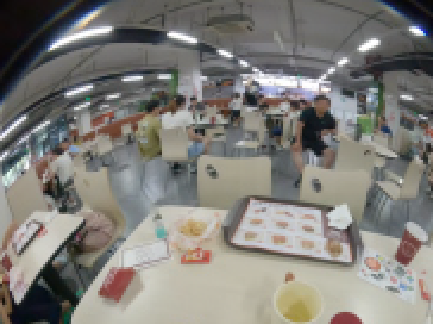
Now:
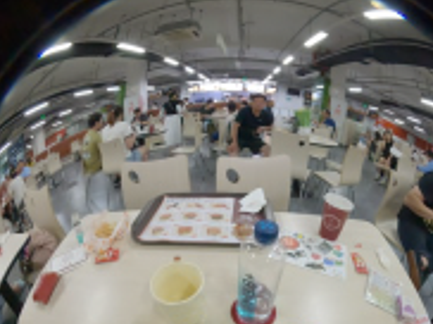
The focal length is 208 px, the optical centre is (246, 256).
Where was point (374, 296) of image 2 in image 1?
[432, 321]
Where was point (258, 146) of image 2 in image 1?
[320, 148]
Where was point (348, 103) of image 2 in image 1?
[401, 110]
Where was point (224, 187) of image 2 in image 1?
[308, 195]
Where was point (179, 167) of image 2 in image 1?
[262, 169]
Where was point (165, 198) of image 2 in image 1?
[251, 201]
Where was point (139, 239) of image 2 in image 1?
[232, 243]
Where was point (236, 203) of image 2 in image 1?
[324, 217]
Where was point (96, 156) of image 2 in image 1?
[154, 141]
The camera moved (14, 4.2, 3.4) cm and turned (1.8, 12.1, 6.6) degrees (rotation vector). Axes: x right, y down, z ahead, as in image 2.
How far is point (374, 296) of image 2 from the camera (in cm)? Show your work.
Same point in image 1: (432, 321)
Lens distortion: too large to triangulate
Estimated depth ~ 44.1 cm
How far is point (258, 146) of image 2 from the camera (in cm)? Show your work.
Same point in image 1: (320, 148)
Lens distortion: too large to triangulate
Estimated depth ~ 243.9 cm
